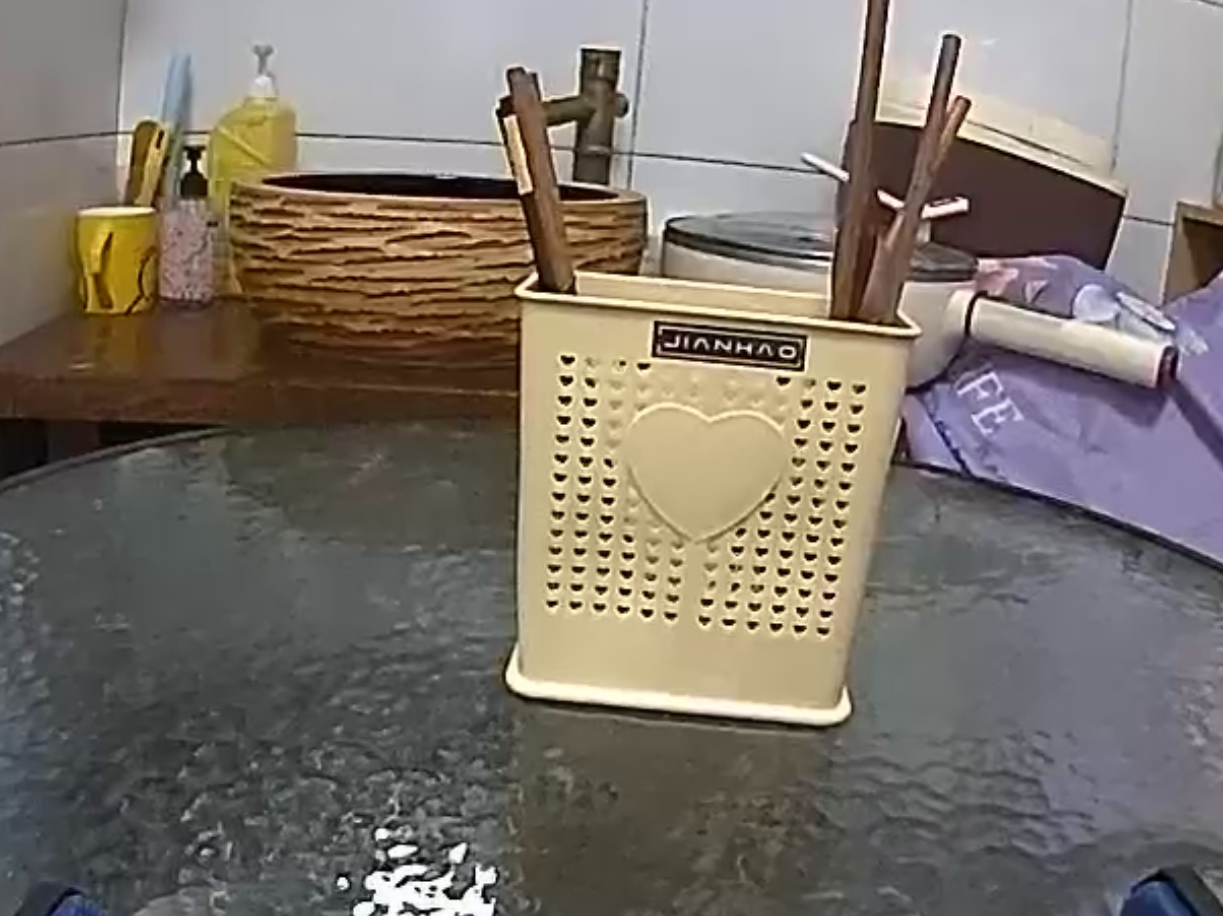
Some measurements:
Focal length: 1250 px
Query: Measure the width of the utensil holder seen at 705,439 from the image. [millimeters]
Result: 130
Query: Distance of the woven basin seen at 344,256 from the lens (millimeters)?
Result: 963
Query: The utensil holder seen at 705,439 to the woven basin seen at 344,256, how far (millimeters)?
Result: 612
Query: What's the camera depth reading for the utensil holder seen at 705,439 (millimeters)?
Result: 436
